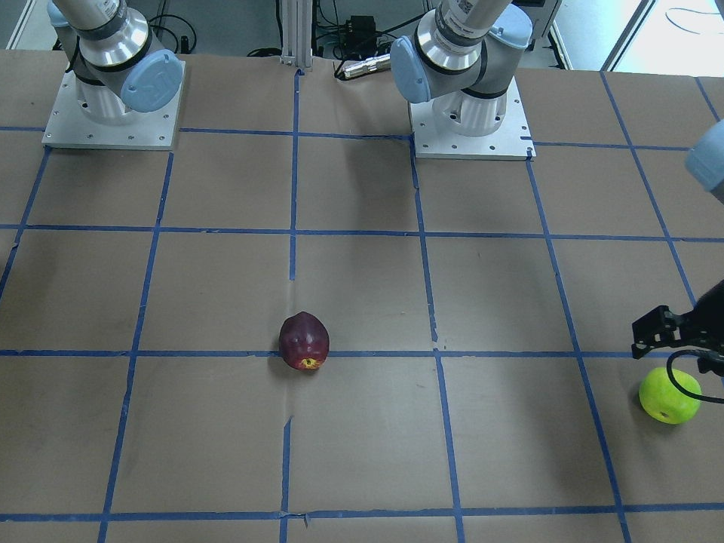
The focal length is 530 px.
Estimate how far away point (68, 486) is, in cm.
73.9
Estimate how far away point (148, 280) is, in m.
0.906
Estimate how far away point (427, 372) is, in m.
0.848
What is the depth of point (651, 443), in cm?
80.4
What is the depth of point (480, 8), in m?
0.754
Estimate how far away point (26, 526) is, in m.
0.714
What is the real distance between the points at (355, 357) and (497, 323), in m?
0.254
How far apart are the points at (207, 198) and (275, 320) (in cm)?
29.1
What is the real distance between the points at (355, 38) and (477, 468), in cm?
193.5
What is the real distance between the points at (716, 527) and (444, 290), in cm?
51.4
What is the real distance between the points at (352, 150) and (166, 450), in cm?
66.7
